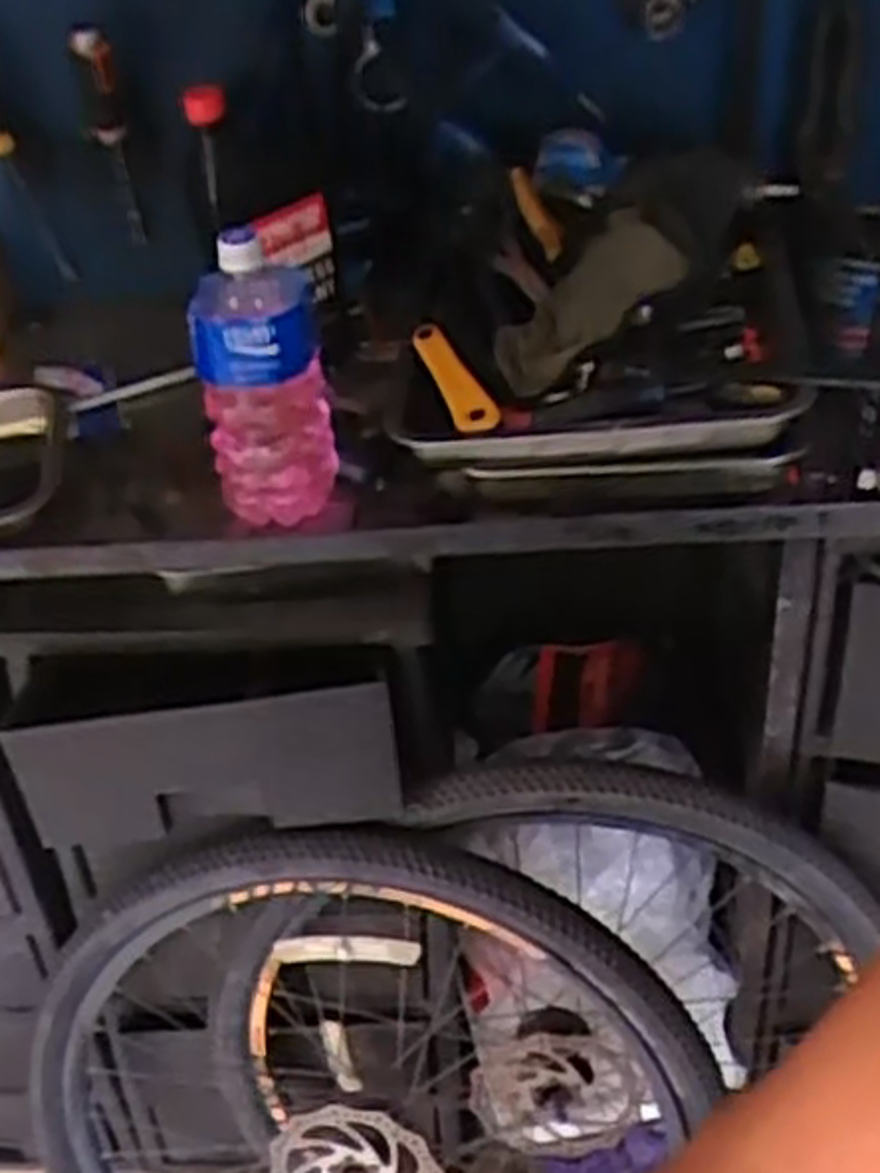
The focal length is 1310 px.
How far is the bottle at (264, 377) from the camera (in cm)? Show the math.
Opposite edges: (237, 226), (285, 526)
True size across the line of sight ≈ 21.9 cm
Size in the image = √((285 − 237)² + (526 − 226)²) = 304 px
Depth = focal length × true size / size in the image = 1310 × 21.9 / 304 = 94.4 cm
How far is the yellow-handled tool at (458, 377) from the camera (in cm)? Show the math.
Opposite edges: (428, 324), (485, 433)
True size across the line of sight ≈ 8.8 cm
Size in the image = √((485 − 428)² + (433 − 324)²) = 123 px
Depth = focal length × true size / size in the image = 1310 × 8.8 / 123 = 93.7 cm
